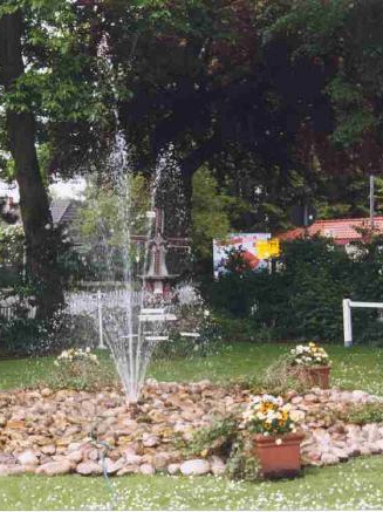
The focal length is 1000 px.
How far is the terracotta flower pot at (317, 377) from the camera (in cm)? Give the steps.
Edge pixels: (305, 371), (330, 371)
True span ≈ 27.2 cm
Apparent span = 330 - 305 = 25 px
Distance from the camera = focal length * true span / apparent span = 1000 * 27.2 / 25 = 1088.0 cm
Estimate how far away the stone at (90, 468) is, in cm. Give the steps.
Edge pixels: (75, 469), (102, 469)
True span ≈ 19.4 cm
Apparent span = 102 - 75 = 27 px
Distance from the camera = focal length * true span / apparent span = 1000 * 19.4 / 27 = 718.5 cm
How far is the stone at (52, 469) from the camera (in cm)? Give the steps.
Edge pixels: (35, 471), (73, 466)
True span ≈ 28.1 cm
Apparent span = sqrt((73 - 35)^2 + (471 - 466)^2) = 38 px
Distance from the camera = focal length * true span / apparent span = 1000 * 28.1 / 38 = 739.5 cm
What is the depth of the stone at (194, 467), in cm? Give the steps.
Edge pixels: (179, 467), (210, 467)
True span ≈ 21.9 cm
Apparent span = 210 - 179 = 31 px
Distance from the camera = focal length * true span / apparent span = 1000 * 21.9 / 31 = 706.5 cm
